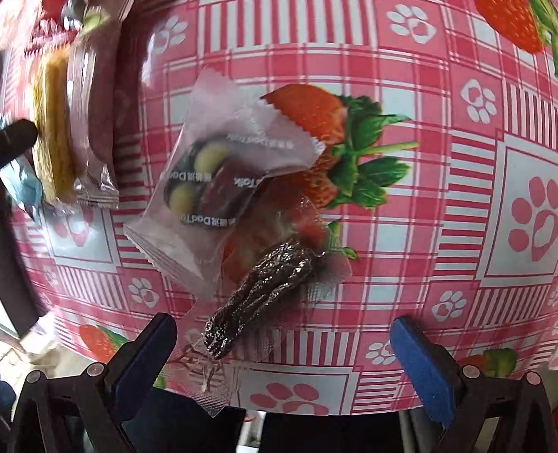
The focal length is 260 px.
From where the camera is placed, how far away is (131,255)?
4.01 inches

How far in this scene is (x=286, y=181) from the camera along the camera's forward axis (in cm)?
8.2

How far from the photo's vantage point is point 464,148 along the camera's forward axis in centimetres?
6.8

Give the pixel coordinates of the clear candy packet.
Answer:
(217,190)

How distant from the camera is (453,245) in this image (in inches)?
3.18

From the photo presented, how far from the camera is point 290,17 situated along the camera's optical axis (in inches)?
2.41

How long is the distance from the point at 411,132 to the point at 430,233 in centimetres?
3.6

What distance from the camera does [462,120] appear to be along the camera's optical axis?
0.064m

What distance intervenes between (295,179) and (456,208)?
5.9 cm

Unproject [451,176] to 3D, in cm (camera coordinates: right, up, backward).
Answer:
(5.9, 1.8, -7.2)

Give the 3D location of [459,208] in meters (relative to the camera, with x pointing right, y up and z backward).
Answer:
(0.065, 0.007, -0.076)

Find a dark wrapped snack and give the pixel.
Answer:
[267,290]

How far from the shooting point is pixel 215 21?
0.064 metres

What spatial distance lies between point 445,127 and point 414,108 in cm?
1.3

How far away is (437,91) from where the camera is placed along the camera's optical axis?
6.3 cm
